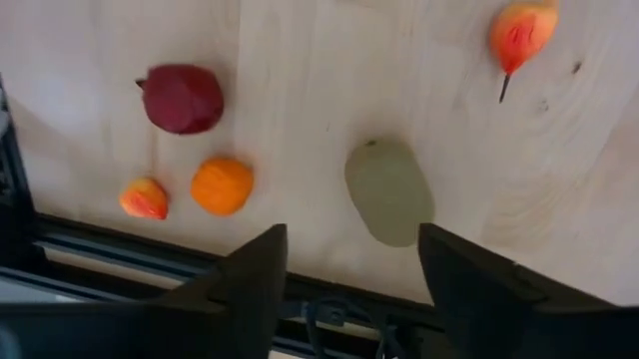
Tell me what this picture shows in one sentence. A dark gripper is over a pale wooden surface with several fruit-like objects spread across it: a dark red one, an orange one, two red-and-yellow ones and a dull green oblong one.
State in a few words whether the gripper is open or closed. Open
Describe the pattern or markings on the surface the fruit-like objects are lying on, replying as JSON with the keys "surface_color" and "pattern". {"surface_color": "pale beige", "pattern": "wood grain with a few small dark spots"}
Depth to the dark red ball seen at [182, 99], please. 19.2 cm
